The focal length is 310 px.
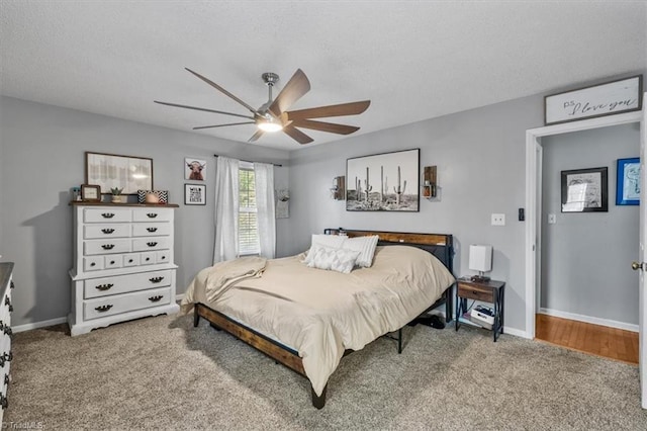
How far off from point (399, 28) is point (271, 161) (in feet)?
12.6

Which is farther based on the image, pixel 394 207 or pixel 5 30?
pixel 394 207

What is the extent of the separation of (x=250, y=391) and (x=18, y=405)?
1510mm

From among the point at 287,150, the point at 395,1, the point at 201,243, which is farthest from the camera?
the point at 287,150

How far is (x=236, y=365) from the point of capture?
2.58m

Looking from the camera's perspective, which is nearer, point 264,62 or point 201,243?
point 264,62

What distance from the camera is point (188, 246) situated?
4.55 meters

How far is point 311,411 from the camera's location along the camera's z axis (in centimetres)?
201

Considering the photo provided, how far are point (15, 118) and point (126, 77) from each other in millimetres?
1630

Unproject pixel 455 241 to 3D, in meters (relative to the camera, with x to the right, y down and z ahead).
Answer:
(1.58, 0.31, 3.68)

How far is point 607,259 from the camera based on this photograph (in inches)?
138

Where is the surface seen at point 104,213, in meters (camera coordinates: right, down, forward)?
(-2.45, -0.02, 3.43)

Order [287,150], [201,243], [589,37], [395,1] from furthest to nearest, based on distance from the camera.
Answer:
[287,150] > [201,243] > [589,37] > [395,1]

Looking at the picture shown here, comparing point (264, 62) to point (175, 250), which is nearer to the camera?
point (264, 62)

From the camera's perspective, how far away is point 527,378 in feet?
7.79

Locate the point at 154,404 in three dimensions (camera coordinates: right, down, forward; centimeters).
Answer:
(-115, 128, 208)

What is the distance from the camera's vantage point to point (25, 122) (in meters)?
3.33

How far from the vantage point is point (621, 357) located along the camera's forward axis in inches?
107

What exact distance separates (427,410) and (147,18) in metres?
3.09

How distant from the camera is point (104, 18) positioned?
193cm

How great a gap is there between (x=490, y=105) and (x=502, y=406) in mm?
2890

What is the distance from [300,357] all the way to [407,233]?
2476 mm

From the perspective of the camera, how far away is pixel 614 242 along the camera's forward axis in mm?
3453
